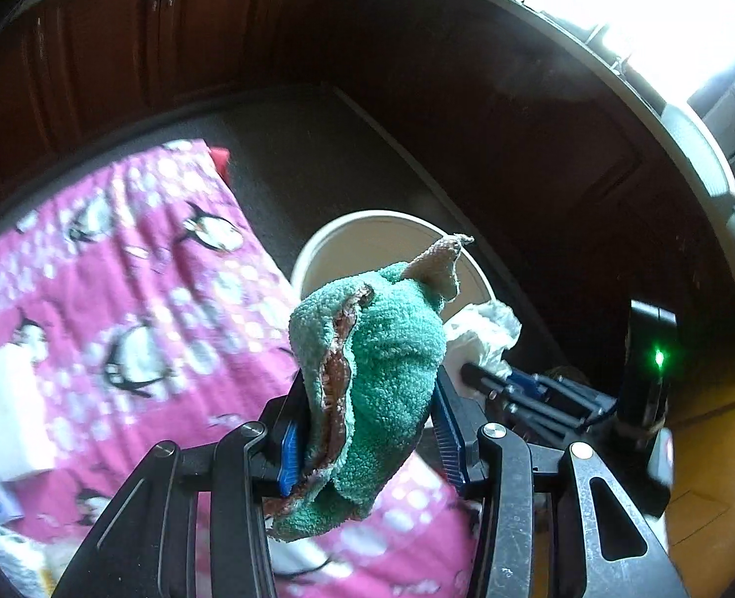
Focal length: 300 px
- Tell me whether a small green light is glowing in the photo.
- Yes, a small green light is glowing on a black device at the right.
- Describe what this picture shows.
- A gripper holds a bunched-up green cloth in front of a round, pale container, with a pink penguin-patterned fabric to the left and dark wooden panels behind.
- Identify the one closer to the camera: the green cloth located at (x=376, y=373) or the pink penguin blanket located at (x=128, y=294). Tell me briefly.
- The green cloth is closest.
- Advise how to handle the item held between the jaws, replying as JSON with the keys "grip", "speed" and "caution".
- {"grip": "firm pinch across the bunched fabric", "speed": "moderate", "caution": "keep loose ends from snagging on nearby objects"}
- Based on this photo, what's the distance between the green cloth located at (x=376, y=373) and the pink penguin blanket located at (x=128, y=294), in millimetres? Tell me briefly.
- Roughly 186 mm.
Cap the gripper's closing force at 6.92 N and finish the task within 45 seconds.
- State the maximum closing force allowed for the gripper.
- 6.92 N
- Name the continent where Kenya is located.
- Africa
